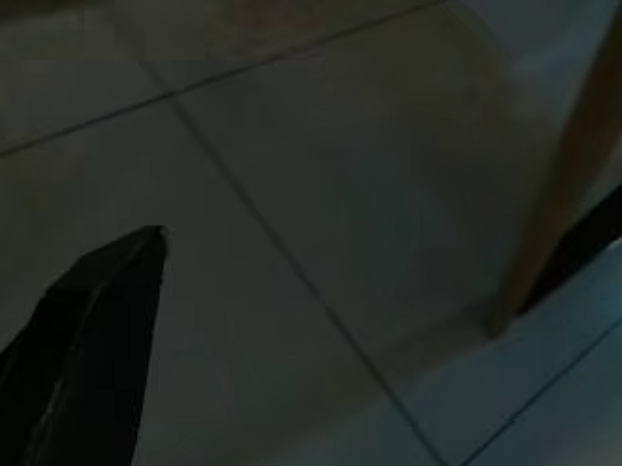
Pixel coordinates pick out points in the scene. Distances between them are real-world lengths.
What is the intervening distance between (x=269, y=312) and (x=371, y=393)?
0.148 metres

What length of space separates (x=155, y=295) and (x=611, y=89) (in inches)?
21.70

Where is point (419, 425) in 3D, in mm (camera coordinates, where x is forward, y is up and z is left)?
(887, -216, -124)

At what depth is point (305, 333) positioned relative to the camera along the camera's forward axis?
901 millimetres

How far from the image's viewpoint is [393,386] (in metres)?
0.901

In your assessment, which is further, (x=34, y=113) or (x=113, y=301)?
(x=34, y=113)

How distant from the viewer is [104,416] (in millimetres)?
87

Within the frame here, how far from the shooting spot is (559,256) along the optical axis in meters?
0.879

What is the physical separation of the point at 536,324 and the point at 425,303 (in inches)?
6.39

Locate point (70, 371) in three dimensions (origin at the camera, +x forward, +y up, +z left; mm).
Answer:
(80, -14, 25)

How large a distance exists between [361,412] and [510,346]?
232 millimetres

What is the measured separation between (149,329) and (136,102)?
0.933 m

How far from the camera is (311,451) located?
839 millimetres

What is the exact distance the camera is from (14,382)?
7.9cm

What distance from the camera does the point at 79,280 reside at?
9.3 cm

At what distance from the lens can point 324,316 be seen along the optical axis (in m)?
0.920

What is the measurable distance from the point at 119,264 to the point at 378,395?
2.687 feet

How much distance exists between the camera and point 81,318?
0.280 feet

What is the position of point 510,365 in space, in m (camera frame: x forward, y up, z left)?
(0.967, -0.164, -0.250)
